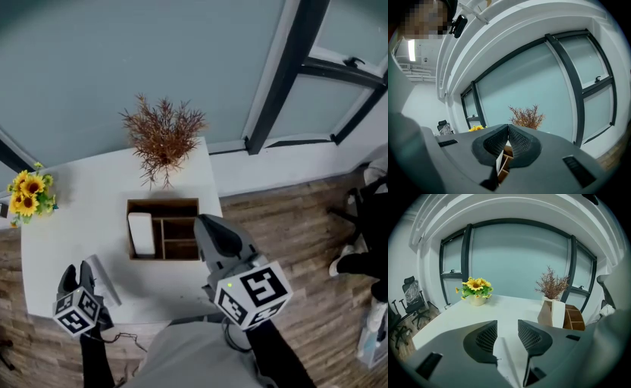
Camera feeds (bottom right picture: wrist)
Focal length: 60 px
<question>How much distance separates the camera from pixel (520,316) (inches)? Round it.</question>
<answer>11 in</answer>
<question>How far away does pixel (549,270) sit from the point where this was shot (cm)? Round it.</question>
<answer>31 cm</answer>
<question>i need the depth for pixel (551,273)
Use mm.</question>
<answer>314 mm</answer>
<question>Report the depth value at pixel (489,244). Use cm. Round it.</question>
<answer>65 cm</answer>
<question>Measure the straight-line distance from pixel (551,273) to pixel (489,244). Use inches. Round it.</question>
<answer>33 in</answer>
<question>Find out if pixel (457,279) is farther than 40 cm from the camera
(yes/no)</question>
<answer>yes</answer>
